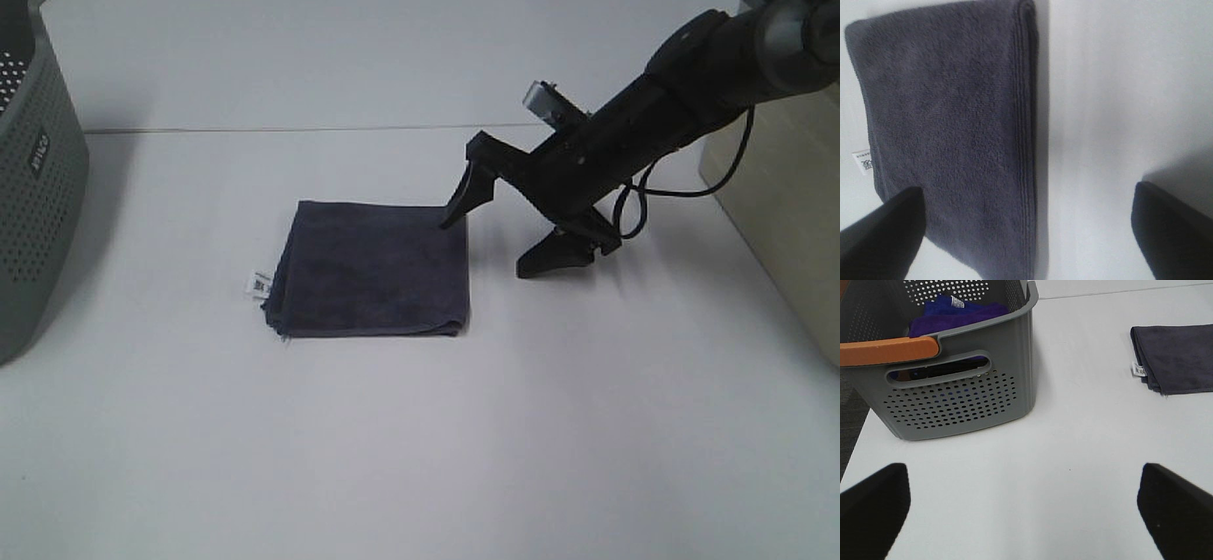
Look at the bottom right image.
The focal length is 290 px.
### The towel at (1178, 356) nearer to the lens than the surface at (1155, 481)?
No

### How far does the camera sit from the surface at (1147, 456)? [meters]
About 0.392 m

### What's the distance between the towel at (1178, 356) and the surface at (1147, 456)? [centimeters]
About 20.9 cm

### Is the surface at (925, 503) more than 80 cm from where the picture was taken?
No

